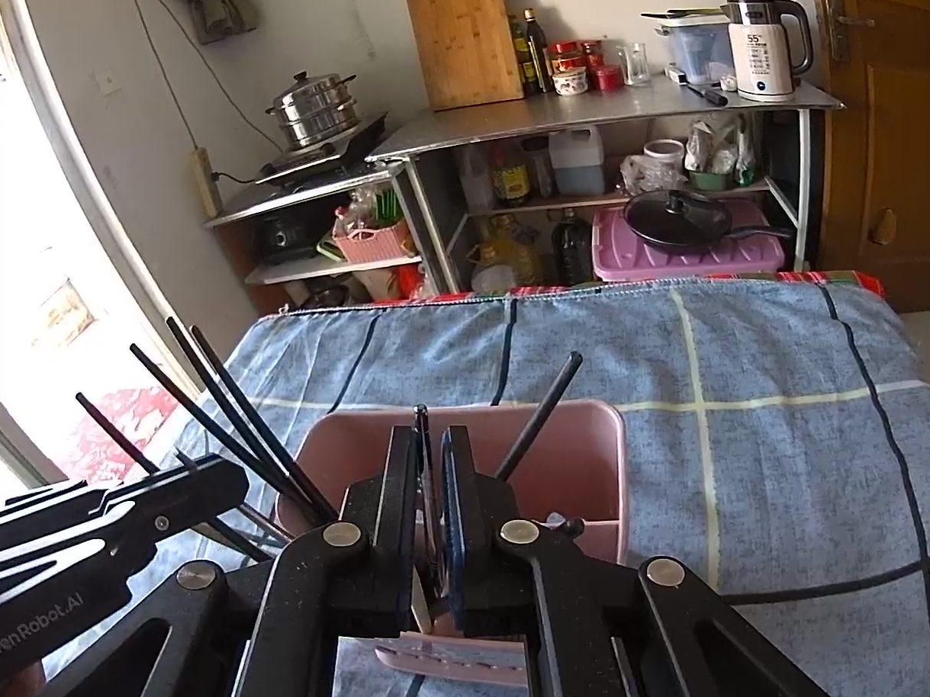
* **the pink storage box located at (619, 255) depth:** 46.6 inches
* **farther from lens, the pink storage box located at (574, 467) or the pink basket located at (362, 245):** the pink basket
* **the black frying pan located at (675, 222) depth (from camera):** 42.2 inches
